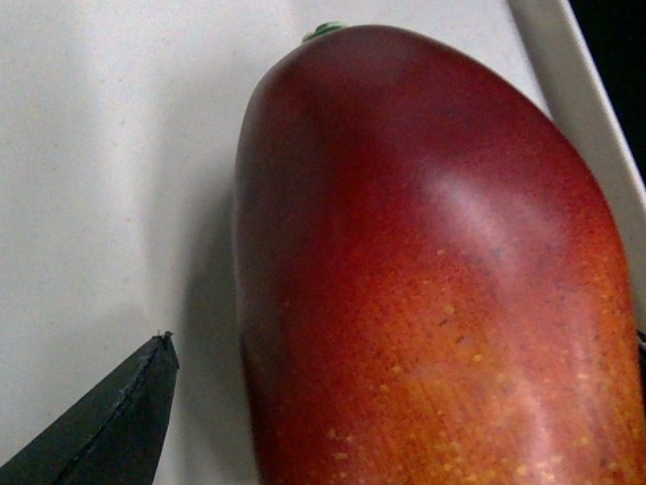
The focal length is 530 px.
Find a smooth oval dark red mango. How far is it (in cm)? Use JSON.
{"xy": [440, 361], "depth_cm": 6.2}
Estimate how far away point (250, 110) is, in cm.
9.0
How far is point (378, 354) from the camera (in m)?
0.063
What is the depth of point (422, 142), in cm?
7.0
